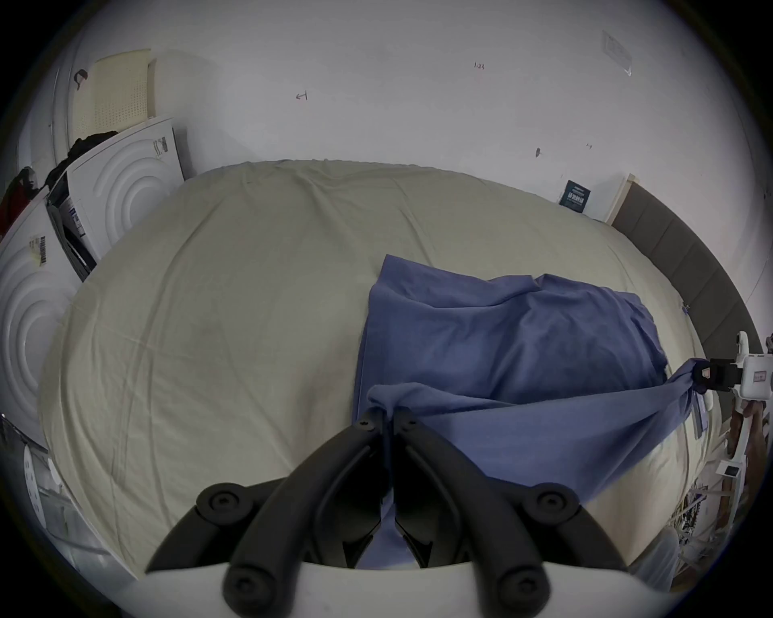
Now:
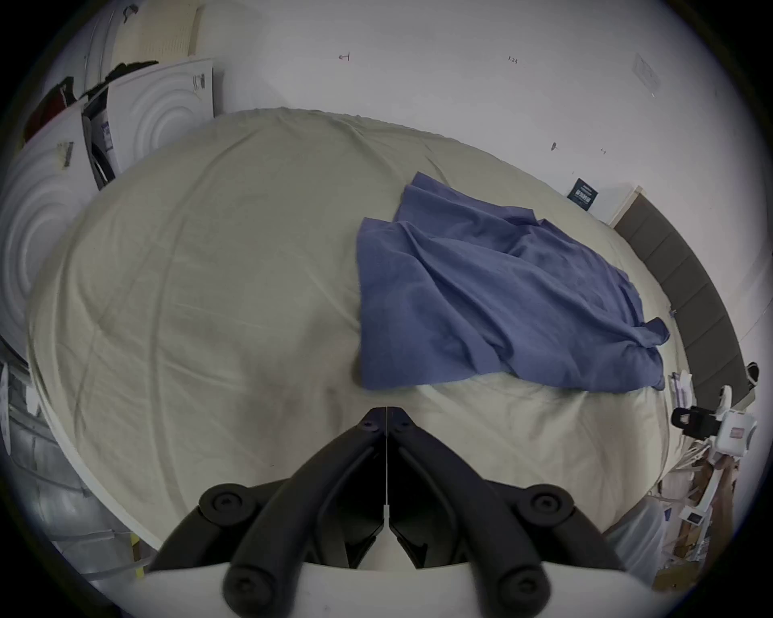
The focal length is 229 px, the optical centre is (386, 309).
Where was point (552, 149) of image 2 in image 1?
[536, 155]
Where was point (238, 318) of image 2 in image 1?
[225, 479]
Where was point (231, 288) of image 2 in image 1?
[212, 447]
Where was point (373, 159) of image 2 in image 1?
[337, 233]
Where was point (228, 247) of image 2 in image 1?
[199, 397]
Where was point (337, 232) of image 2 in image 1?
[297, 370]
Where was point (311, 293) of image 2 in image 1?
[280, 454]
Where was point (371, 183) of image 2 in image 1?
[332, 279]
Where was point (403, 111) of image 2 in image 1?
[373, 144]
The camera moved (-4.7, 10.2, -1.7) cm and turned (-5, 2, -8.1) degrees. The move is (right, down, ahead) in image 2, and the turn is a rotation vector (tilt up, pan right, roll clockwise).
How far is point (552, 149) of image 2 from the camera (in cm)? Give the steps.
In image 1: (536, 155)
Lens distortion: too large to triangulate
Depth by eye ≈ 68.7 cm
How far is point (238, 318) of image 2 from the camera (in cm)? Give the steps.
In image 1: (225, 479)
Lens distortion: too large to triangulate
Depth by eye ≈ 14.3 cm
